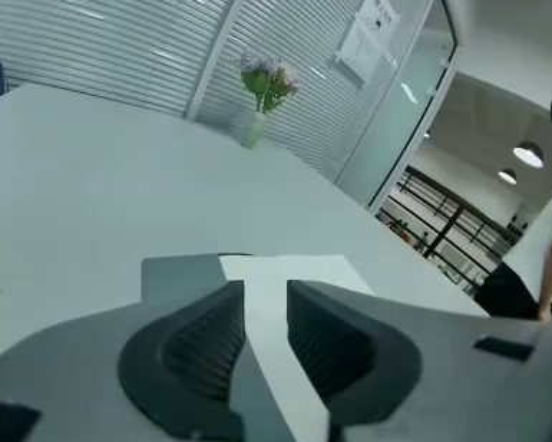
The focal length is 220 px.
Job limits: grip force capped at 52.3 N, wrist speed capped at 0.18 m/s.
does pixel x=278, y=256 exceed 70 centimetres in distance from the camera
no
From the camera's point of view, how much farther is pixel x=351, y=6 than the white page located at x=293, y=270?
about 34.1 centimetres
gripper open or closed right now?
Open
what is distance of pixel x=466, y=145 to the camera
about 386.0 centimetres
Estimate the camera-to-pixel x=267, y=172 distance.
about 58.1 centimetres
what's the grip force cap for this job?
The grip force is capped at 52.3 N.
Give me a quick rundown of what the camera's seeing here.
The view is tilted, looking across a big pale table with a sheet of paper and a grey-green flat item near the gripper. A vase of flowers stands at the far side in front of closed blinds. On the right there's a glass panel, hanging lamps, dark railings or shelving, and part of a person.
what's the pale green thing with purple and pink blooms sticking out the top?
A vase of flowers
